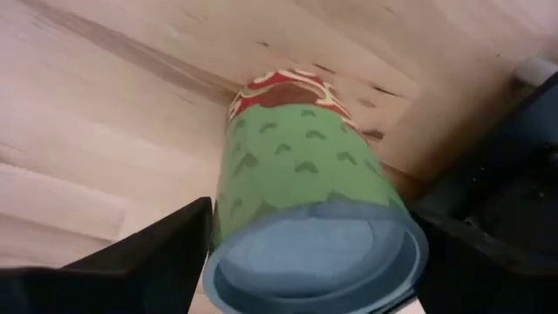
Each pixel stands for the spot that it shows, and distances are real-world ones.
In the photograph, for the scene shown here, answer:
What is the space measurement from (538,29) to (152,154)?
7.81 inches

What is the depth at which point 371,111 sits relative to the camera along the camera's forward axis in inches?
5.82

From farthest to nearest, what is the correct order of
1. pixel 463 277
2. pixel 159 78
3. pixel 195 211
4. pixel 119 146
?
1. pixel 119 146
2. pixel 159 78
3. pixel 195 211
4. pixel 463 277

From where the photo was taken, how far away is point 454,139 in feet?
0.54

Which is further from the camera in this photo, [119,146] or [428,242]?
[119,146]

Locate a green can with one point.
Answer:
(309, 219)

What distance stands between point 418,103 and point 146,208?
171 millimetres

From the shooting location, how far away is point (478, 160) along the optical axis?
144 millimetres

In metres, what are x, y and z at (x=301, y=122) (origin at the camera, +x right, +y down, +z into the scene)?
(0.008, -0.012, 0.092)

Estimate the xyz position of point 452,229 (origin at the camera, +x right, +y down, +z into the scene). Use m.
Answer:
(0.048, 0.019, 0.076)

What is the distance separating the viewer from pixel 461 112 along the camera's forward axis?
0.15 metres

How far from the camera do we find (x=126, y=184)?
16.7 centimetres

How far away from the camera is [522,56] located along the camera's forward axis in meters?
0.14

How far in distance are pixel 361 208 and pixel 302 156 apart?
21 mm

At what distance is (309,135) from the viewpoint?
8.6 cm

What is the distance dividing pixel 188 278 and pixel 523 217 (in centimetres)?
14.5

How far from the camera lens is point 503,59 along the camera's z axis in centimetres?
13.6

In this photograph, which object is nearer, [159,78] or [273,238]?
[273,238]
